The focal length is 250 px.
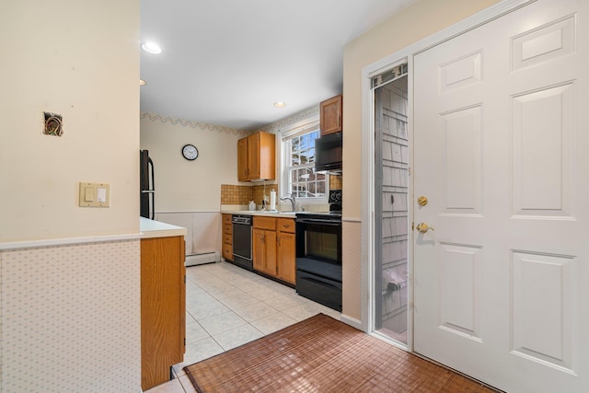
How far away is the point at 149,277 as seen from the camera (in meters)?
1.43

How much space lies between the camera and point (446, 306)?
159cm

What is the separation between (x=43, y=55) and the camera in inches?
43.0

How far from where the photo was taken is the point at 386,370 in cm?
157

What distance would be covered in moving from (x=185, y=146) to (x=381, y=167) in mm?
3403

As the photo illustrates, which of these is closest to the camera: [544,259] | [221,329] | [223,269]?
[544,259]

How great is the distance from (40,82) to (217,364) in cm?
178

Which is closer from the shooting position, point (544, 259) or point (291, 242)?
point (544, 259)

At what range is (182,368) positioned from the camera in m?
1.59

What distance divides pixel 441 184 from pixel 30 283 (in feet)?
7.18

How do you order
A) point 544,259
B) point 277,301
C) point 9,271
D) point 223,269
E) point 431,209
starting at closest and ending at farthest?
point 9,271 < point 544,259 < point 431,209 < point 277,301 < point 223,269

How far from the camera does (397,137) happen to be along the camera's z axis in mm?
2125

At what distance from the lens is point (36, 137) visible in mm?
1080

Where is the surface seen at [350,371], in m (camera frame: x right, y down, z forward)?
(0.35, 1.09, 1.57)

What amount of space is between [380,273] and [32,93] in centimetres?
235

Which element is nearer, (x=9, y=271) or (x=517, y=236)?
(x=9, y=271)

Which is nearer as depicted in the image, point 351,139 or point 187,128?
point 351,139

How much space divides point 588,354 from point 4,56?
2822mm

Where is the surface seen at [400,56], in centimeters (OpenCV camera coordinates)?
(77, -101, 182)

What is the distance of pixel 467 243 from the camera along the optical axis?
1509mm

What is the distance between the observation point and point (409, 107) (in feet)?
5.87

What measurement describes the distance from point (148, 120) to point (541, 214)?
15.1 ft

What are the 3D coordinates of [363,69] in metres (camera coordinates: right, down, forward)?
(0.57, -1.04, 2.05)
